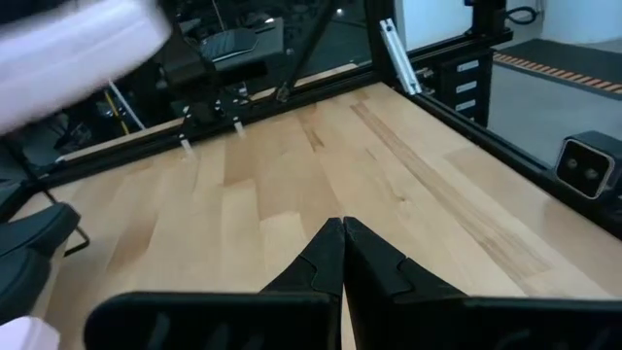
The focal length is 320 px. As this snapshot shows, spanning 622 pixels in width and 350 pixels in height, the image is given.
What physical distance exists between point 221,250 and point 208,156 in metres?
0.254

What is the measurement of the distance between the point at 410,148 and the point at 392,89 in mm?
214

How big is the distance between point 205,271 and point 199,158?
276 mm

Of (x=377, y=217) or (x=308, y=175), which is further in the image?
(x=308, y=175)

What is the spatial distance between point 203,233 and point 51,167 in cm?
48.7

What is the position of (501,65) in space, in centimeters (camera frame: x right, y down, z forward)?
(138.3, -83.3, 229.2)

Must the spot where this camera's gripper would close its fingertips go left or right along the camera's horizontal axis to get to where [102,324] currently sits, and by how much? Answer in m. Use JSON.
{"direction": "left", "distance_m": 0.034}

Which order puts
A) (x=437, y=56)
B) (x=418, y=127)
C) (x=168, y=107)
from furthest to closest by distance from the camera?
(x=168, y=107)
(x=437, y=56)
(x=418, y=127)

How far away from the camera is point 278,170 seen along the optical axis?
454mm

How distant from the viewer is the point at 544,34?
2404 mm

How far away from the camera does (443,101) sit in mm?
659

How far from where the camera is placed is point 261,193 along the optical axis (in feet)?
1.361

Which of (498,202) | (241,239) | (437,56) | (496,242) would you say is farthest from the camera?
(437,56)

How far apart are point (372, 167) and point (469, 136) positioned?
0.135 meters

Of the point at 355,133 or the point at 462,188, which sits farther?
the point at 355,133

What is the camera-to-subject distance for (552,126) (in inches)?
60.66

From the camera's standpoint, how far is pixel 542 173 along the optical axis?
0.307 m

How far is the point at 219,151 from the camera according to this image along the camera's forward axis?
1.827 feet

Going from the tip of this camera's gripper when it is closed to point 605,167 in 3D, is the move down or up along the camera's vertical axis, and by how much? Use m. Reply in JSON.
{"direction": "up", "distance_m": 0.028}

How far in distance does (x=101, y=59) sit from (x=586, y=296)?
1.037 feet

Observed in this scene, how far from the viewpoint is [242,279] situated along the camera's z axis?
0.303 meters

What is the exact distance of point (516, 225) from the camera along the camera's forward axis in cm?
27.6

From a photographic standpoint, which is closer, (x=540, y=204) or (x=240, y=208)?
(x=540, y=204)

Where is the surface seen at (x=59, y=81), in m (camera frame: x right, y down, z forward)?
(-0.101, -0.039, 0.124)

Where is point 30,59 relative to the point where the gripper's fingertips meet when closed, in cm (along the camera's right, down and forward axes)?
(-11.7, -6.4, 0.8)

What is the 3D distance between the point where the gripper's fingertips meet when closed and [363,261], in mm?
36

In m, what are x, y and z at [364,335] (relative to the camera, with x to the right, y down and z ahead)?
(0.012, 0.038, 0.076)
